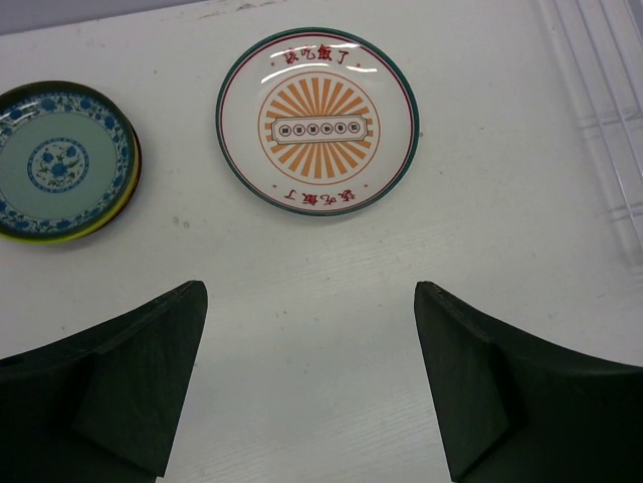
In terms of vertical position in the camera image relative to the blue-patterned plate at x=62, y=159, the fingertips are further down.
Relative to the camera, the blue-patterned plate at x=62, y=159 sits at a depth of 359 millimeters.
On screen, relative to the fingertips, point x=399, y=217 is higher.
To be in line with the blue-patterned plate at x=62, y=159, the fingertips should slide 236 millimeters to the left.
